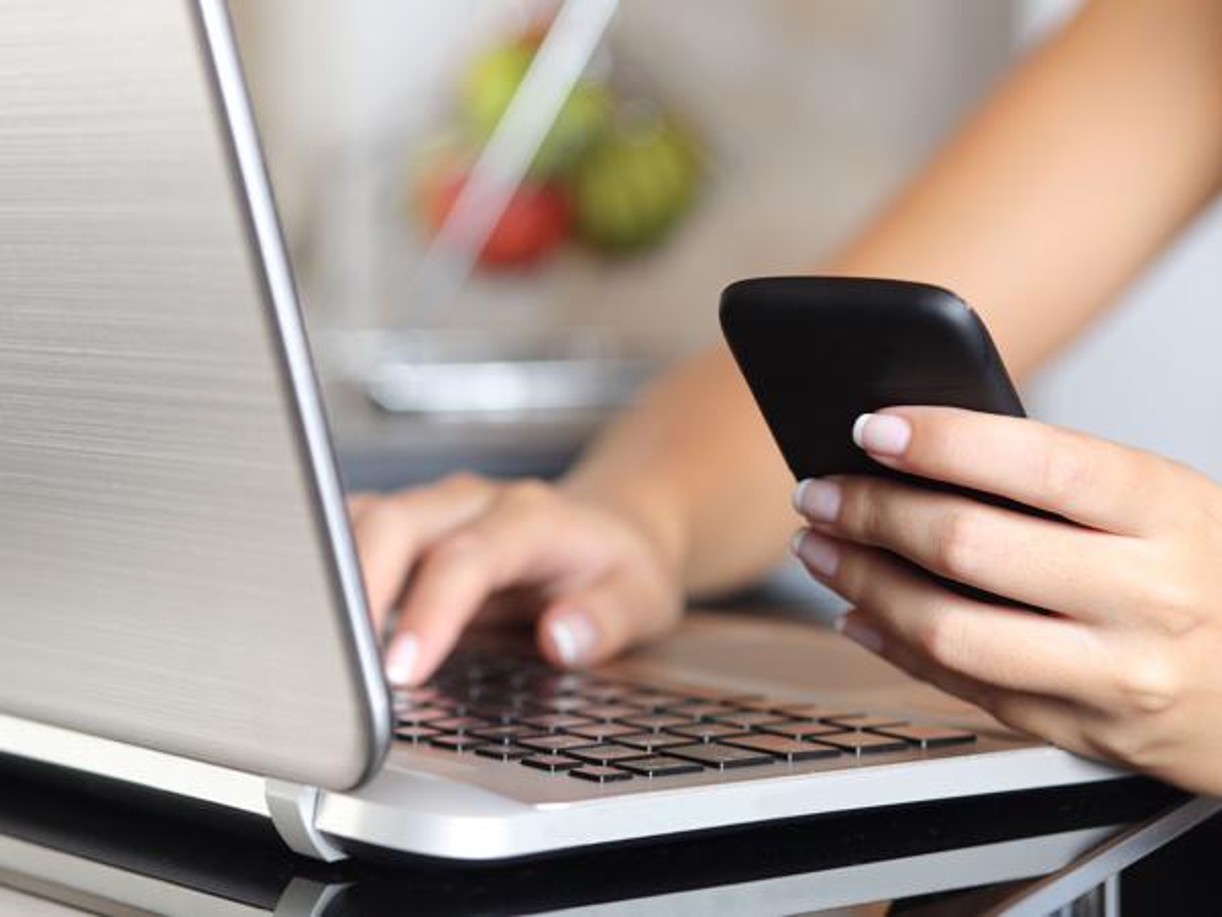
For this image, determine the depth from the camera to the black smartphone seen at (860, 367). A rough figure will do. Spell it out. fifty-eight centimetres
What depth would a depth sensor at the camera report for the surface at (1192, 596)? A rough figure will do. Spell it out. sixty centimetres
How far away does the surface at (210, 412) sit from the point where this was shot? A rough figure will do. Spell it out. fifty centimetres
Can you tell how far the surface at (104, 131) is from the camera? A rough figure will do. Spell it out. fifty centimetres
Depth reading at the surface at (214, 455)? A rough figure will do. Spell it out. fifty centimetres
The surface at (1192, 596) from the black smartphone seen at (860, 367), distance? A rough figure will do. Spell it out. nine centimetres
